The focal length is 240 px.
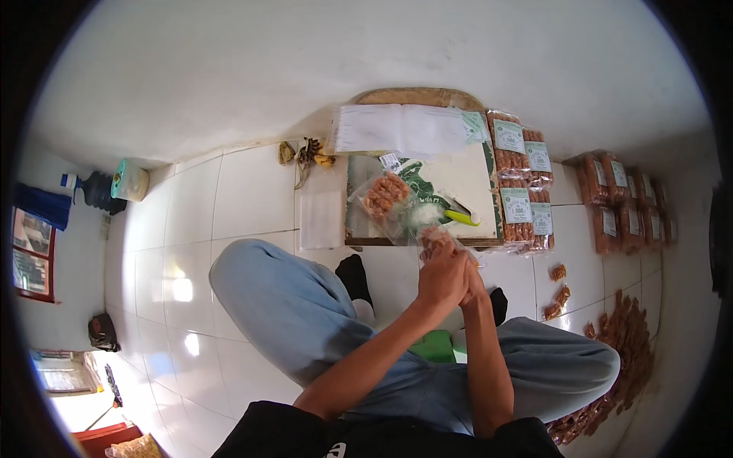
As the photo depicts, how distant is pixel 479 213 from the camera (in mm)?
524

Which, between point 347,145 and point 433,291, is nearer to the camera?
point 433,291

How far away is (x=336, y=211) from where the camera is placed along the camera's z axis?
75.6cm

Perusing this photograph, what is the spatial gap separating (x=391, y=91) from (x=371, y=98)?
0.06 metres

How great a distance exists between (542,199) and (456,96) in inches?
16.06

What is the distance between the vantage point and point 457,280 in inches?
13.67

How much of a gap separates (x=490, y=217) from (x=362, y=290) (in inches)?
16.12

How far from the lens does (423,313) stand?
332mm

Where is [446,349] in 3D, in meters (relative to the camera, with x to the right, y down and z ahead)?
(0.208, 0.301, 0.559)

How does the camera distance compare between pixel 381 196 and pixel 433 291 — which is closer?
pixel 433 291

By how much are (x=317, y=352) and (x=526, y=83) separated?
0.94 metres

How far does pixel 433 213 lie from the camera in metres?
0.55

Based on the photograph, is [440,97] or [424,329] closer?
[424,329]

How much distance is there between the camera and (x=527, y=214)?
53.7 cm

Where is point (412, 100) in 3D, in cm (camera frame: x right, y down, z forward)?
(11.6, -37.8, 55.8)

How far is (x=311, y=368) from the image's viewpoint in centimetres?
32.7

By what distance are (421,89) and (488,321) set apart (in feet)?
1.87

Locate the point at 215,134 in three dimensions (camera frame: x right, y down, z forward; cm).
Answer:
(-66.8, -44.7, 77.3)

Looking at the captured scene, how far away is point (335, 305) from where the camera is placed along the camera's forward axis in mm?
391

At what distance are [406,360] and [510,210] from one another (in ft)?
1.51

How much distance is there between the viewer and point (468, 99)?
20.25 inches
